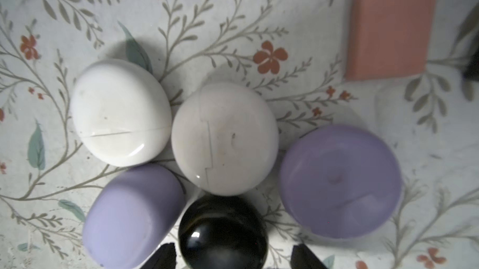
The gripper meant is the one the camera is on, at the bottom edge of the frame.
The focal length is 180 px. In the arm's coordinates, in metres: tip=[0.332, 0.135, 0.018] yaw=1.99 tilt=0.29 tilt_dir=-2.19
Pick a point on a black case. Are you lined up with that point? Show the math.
Black case: at (222, 241)
Where the gripper would land: (236, 253)
Error right in the picture ≈ -0.006 m
Error up in the picture ≈ 0.010 m
Picture right, in the arm's axes = (cos(yaw), sin(yaw)) = (cos(1.99), sin(1.99)) = (-0.407, 0.913)
Picture up, in the arm's axes = (-sin(yaw), cos(yaw)) = (-0.913, -0.407)
Move = error right × picture right + error up × picture up = -0.006 × (-0.407, 0.913) + 0.010 × (-0.913, -0.407) = (-0.007, -0.010) m
Goal = tip + move = (0.332, 0.135) + (-0.007, -0.010) = (0.325, 0.125) m
Length of the move = √((-0.007)² + (-0.010)²) = 0.012 m
Lined up (within 0.02 m)? 0.012 < 0.02, so yes
